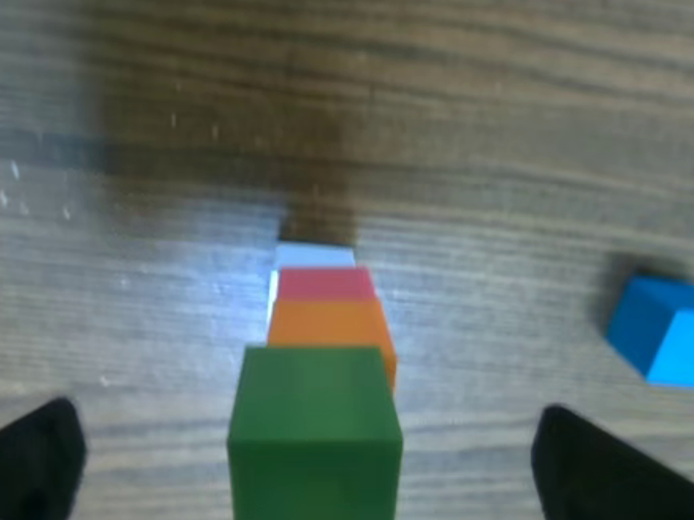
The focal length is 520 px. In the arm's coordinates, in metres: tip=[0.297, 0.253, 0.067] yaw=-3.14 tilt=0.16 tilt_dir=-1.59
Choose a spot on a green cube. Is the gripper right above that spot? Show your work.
Green cube: at (316, 433)
Going straight down, the gripper lands at: (306, 431)
Error right in the picture ≈ 0.001 m
Error up in the picture ≈ 0.014 m
Picture right, in the arm's axes = (cos(yaw), sin(yaw)) = (cos(-3.14), sin(-3.14)) = (-1.000, -0.002)
Picture up, in the arm's axes = (-sin(yaw), cos(yaw)) = (0.002, -1.000)
Move = error right × picture right + error up × picture up = 0.001 × (-1.000, -0.002) + 0.014 × (0.002, -1.000) = (-0.001, -0.014) m
New position = tip + move = (0.297, 0.253) + (-0.001, -0.014) = (0.296, 0.239) m
Length of the move = √((-0.001)² + (-0.014)²) = 0.014 m
Lined up (within 0.02 m)? 0.014 < 0.02, so yes
